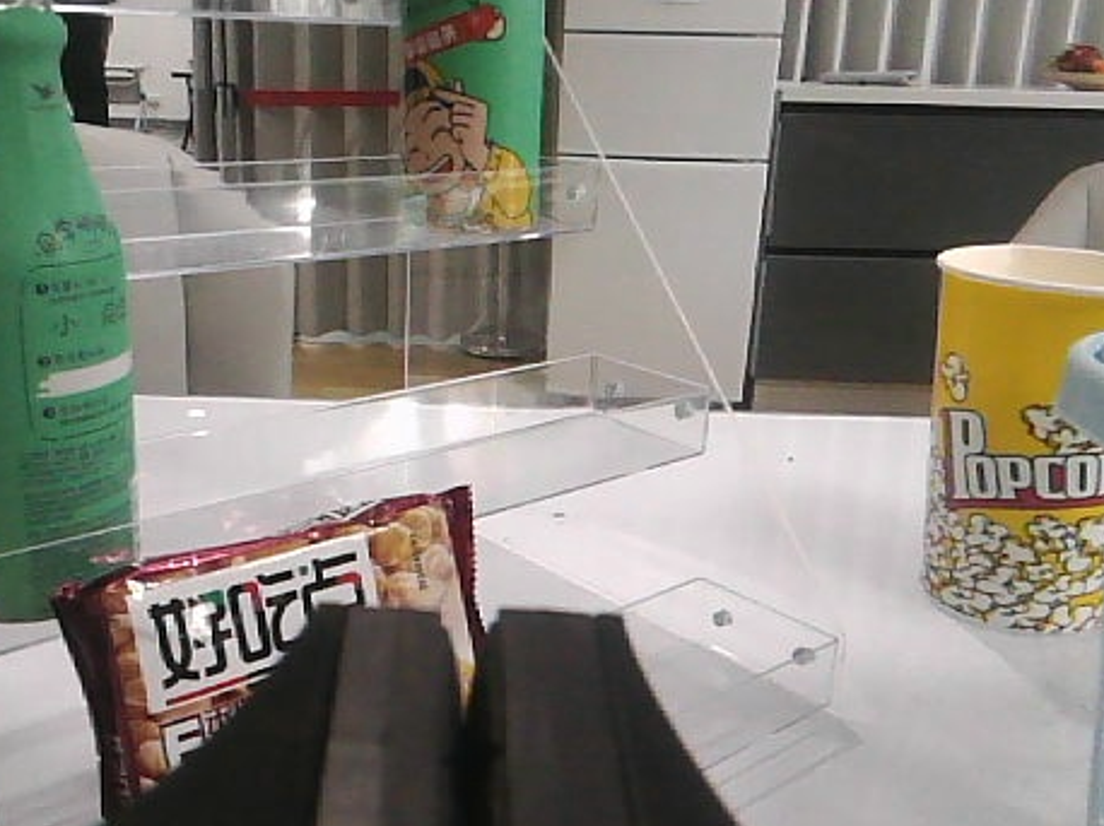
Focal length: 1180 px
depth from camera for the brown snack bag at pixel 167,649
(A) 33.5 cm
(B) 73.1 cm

A

